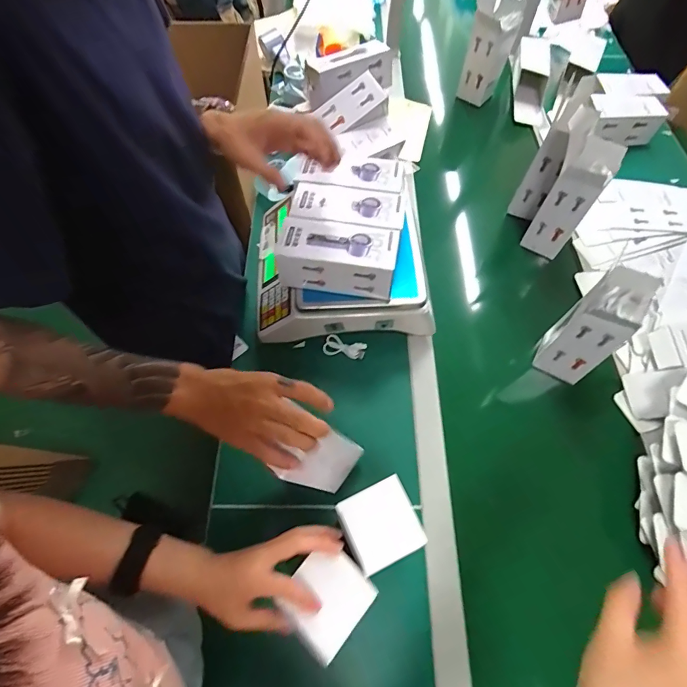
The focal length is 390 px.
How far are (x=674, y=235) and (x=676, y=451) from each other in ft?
1.600

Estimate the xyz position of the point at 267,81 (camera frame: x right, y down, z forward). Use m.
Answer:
(-0.202, -0.694, 1.057)

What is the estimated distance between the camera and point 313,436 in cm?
41.1

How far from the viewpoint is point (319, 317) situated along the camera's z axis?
1.966ft

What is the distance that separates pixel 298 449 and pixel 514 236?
690 mm

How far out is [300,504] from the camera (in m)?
0.557

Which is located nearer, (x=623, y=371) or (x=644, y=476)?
(x=644, y=476)

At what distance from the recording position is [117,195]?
0.366 metres

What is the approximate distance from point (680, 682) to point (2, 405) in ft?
5.471

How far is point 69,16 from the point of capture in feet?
0.854

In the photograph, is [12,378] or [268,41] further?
[268,41]

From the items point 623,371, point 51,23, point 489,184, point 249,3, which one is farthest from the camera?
point 249,3

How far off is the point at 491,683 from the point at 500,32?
1.189 metres

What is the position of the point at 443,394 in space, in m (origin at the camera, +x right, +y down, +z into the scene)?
(0.296, 0.150, 1.161)

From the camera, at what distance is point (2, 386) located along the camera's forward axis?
1.107 ft

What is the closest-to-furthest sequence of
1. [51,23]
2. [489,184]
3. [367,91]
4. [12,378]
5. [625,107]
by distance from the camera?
[51,23] < [12,378] < [367,91] < [625,107] < [489,184]

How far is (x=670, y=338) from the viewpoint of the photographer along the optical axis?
0.620 m

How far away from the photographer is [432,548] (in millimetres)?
532

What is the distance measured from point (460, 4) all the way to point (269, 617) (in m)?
1.935

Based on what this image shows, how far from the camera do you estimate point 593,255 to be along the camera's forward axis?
2.516 feet

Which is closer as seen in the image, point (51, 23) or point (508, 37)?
point (51, 23)

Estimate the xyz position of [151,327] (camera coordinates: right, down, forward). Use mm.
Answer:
(-278, -23, 574)

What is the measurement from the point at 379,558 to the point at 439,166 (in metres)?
1.232
